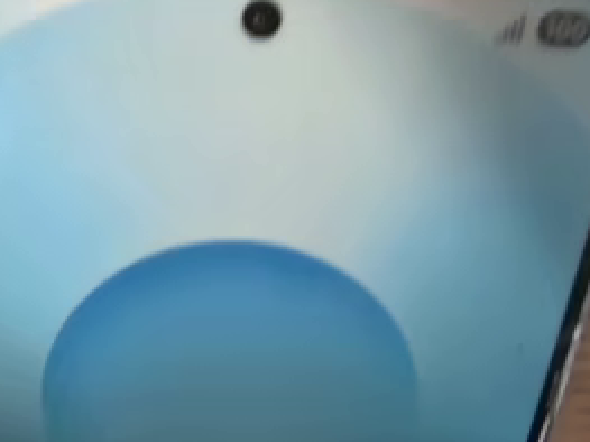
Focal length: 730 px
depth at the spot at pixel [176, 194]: 7.2 cm
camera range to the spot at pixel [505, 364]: 8.5 cm
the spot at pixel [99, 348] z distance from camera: 7.6 cm
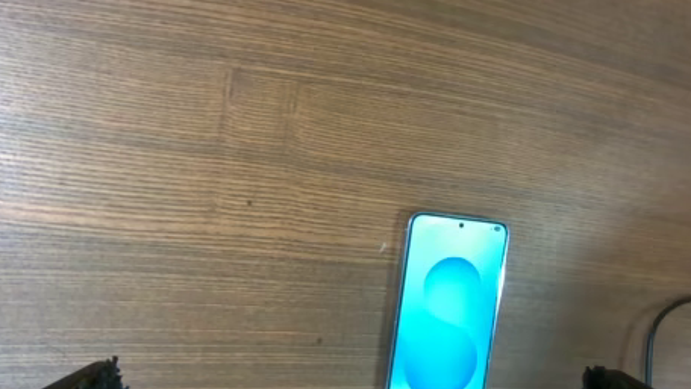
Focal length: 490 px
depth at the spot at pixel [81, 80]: 26.2 cm
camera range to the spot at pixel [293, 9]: 28.8 cm
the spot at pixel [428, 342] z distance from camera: 30.7 cm
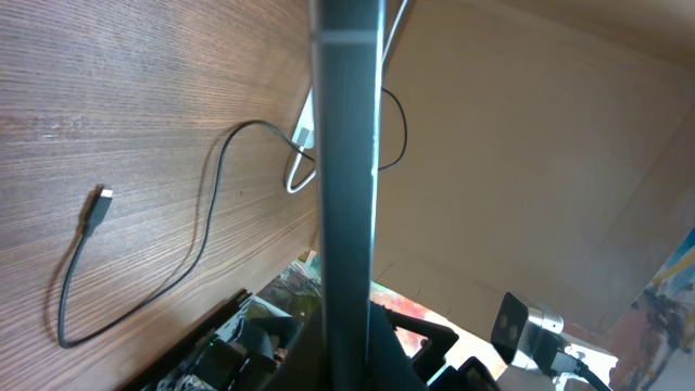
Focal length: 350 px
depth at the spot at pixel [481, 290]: 95.2 cm
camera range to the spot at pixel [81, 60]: 21.3 cm
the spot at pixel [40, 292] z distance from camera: 26.3 cm
